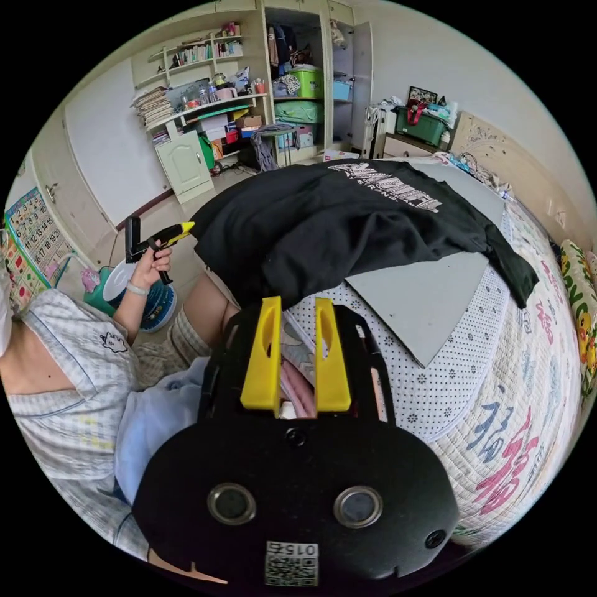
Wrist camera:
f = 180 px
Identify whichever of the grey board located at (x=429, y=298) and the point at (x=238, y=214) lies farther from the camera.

the point at (x=238, y=214)

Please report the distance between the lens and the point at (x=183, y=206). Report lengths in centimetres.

Roughly 144.9 cm.

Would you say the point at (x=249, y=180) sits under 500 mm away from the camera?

yes

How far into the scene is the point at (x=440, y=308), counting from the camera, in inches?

That's 6.9 in.

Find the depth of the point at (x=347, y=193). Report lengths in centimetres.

About 30.7 cm from the camera.

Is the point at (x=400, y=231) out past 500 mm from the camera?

no

